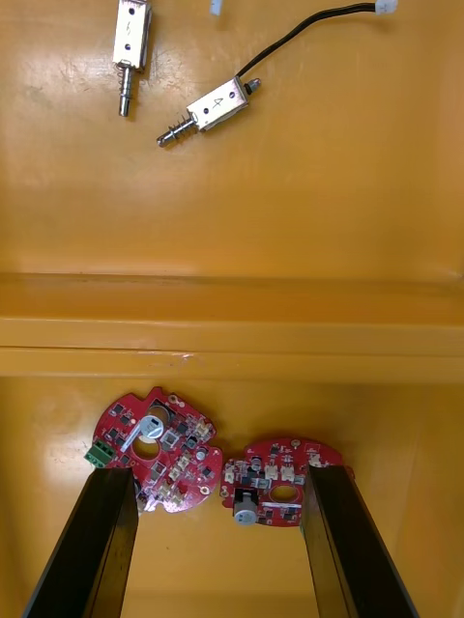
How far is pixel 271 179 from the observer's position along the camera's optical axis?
0.705ft

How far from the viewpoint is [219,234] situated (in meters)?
0.225

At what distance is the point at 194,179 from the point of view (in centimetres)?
21.6

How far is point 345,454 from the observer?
0.265m

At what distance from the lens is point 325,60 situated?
0.197 m

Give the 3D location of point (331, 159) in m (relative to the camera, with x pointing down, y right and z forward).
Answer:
(-0.078, 0.060, 0.211)

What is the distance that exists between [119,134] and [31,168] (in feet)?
0.180

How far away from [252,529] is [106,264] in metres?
0.226

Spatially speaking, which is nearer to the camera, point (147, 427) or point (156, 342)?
point (156, 342)

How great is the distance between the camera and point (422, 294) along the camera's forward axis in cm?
21.2

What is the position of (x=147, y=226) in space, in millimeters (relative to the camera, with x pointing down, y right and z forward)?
(-43, -44, 224)

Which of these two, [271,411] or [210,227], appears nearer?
[210,227]

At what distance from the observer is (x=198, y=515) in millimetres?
284

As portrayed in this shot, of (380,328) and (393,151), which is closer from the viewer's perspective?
(380,328)

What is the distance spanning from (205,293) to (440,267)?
0.143 metres

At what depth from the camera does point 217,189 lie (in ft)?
0.713

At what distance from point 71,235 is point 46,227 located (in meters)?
0.015

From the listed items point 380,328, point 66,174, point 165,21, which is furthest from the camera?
point 66,174

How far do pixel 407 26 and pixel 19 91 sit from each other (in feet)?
0.676

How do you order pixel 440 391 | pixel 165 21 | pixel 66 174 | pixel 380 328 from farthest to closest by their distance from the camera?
pixel 440 391
pixel 66 174
pixel 165 21
pixel 380 328

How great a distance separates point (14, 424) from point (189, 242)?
0.180 metres

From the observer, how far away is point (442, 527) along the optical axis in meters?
0.233

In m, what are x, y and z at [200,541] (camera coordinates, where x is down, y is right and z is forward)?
(0.188, -0.017, 0.293)
